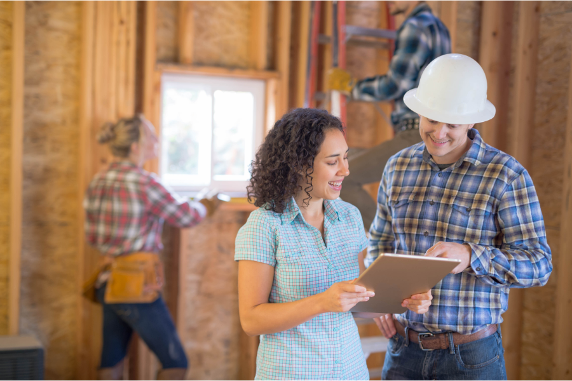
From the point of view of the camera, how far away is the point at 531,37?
2.69 m

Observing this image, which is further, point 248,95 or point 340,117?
point 248,95

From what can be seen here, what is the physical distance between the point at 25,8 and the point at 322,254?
288 cm

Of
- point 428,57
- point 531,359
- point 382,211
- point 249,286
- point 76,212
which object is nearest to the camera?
point 249,286

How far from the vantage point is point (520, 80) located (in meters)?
2.72

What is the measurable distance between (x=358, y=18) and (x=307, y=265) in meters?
2.85

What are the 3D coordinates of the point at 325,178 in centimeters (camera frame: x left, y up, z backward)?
(-12, 4, -143)

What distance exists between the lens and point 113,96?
327 cm

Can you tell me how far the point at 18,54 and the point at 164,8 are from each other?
3.46 feet

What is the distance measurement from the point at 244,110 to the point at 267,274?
2.66 meters

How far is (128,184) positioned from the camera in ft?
9.12

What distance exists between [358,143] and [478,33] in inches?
46.5

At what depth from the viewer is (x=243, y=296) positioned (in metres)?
1.33

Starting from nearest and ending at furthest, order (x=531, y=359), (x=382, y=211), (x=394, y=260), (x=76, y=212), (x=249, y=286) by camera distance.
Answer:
(x=394, y=260) → (x=249, y=286) → (x=382, y=211) → (x=531, y=359) → (x=76, y=212)

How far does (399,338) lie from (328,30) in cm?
263

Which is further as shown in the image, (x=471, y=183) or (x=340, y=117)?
(x=340, y=117)

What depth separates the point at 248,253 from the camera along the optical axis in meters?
1.33

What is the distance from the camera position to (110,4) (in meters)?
3.21

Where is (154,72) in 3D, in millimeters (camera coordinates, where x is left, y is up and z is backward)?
(953, 852, -3361)

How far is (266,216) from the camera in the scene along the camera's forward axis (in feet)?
4.58

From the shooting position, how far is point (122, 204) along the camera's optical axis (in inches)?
110

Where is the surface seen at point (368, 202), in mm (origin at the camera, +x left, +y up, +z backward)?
(-423, -60, -2371)

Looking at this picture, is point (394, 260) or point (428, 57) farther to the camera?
point (428, 57)
